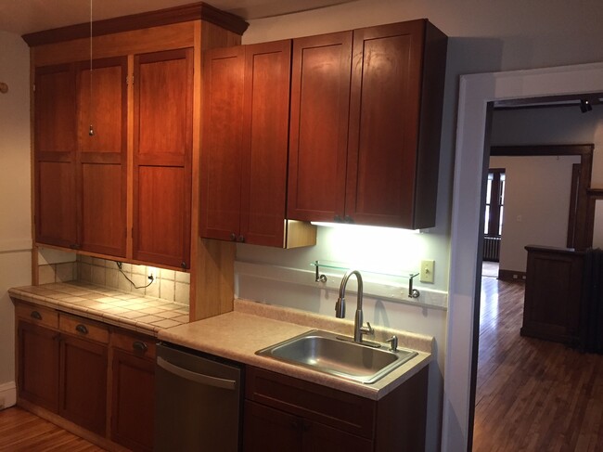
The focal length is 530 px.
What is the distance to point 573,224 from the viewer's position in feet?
28.9

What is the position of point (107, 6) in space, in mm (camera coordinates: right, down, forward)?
(-1079, -1221, 2939)

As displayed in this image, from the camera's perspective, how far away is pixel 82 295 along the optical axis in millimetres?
3555

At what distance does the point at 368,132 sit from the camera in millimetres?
2367

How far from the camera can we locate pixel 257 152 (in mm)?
2705

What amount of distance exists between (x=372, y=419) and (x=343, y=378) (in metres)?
0.19

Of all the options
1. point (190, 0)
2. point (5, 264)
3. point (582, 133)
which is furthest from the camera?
point (582, 133)

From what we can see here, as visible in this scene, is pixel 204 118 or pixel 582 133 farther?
pixel 582 133

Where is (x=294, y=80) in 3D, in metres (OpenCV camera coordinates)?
(-0.03, -0.71, 2.57)

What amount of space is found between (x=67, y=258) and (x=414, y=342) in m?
2.73

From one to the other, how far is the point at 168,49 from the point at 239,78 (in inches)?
21.1

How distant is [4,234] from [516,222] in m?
8.38

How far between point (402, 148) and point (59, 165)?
2430 mm

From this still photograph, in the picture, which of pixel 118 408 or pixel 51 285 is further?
pixel 51 285

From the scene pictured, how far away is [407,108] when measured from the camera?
2258mm

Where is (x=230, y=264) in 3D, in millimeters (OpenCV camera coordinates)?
(-429, 230, 3199)

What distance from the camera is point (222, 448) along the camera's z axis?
2.51 metres

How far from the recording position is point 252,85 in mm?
2703

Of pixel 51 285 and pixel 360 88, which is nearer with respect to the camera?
pixel 360 88

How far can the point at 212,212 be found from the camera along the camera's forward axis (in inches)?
113

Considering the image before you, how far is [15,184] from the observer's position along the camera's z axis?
145 inches

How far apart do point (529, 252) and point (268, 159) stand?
450cm

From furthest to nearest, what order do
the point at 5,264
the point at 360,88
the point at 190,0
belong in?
1. the point at 5,264
2. the point at 190,0
3. the point at 360,88
